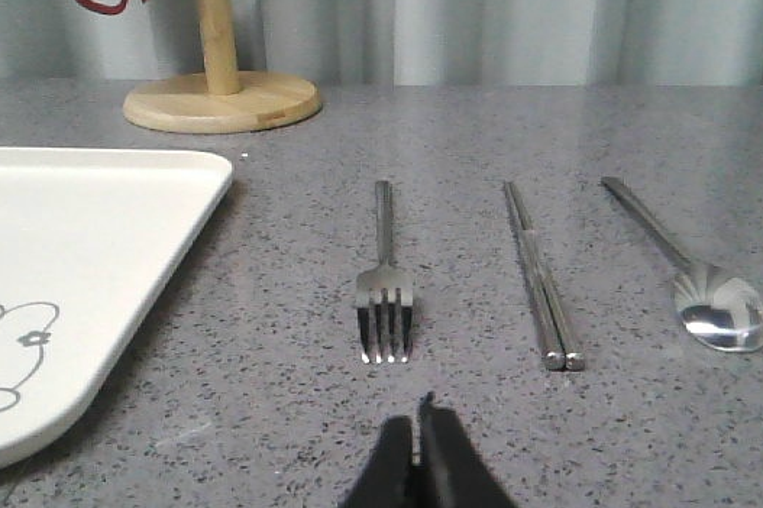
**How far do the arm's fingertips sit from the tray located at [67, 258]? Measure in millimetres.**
277

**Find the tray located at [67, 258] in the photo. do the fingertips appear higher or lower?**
lower

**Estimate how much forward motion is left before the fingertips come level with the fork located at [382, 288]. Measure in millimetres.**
170

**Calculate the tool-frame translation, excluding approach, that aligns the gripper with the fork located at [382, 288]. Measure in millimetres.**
left: 14 and down: 37

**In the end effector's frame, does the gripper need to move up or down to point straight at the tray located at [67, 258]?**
down

